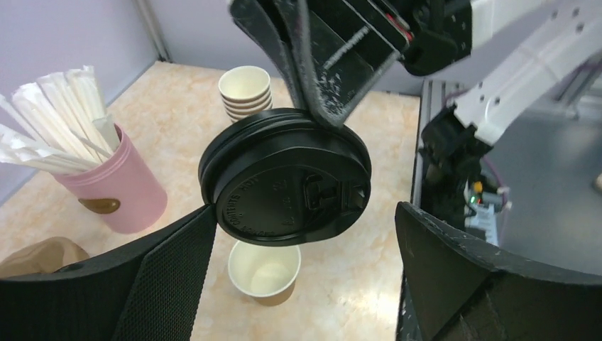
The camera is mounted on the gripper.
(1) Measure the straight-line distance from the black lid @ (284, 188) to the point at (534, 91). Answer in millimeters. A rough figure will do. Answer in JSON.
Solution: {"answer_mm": 384}
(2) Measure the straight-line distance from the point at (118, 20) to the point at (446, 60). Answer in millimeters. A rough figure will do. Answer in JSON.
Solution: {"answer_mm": 798}
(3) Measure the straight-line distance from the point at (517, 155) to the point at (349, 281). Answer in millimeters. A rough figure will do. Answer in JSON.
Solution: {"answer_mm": 406}
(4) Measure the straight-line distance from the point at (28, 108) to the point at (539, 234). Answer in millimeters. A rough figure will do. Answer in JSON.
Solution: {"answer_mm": 741}
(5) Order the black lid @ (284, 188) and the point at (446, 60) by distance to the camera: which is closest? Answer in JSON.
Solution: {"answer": "black lid @ (284, 188)"}
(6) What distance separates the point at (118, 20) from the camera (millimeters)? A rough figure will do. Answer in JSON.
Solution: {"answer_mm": 744}
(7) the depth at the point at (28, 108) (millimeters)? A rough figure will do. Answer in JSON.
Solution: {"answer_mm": 383}
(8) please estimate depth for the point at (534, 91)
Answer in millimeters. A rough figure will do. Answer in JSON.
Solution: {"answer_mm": 368}
